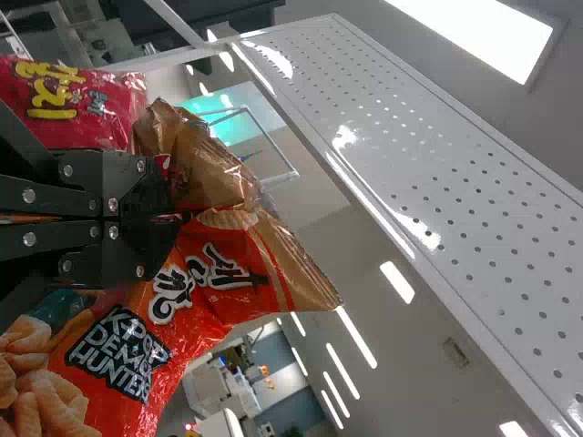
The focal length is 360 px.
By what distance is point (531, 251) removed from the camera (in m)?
0.293

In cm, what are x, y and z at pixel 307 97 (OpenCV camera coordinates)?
(1.4, -14.2, 42.9)

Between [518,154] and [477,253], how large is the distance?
0.481 ft

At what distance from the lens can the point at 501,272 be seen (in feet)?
0.923

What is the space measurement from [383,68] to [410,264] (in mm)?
297

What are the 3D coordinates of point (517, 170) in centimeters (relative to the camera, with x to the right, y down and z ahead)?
(22.0, -4.5, 35.3)

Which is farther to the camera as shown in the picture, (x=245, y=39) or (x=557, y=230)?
(x=245, y=39)

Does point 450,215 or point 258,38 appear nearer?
point 450,215

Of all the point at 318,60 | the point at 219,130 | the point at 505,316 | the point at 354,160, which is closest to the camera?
the point at 505,316

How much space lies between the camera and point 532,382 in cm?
23.0

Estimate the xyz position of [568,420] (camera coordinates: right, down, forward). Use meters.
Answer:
(0.166, 0.124, 0.217)

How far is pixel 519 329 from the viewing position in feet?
0.829

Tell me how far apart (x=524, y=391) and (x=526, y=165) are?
0.745 ft

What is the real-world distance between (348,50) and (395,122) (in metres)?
0.167

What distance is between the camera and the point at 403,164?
359 mm

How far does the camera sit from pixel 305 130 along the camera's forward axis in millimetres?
391

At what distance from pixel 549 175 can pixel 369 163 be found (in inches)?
6.95

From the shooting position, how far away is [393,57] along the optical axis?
48.9 centimetres

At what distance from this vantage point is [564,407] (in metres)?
0.221

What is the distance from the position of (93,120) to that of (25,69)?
0.075 m

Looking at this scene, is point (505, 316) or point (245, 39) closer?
point (505, 316)

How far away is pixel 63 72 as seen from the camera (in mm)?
329

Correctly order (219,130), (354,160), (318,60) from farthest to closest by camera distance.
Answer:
(219,130) > (318,60) > (354,160)
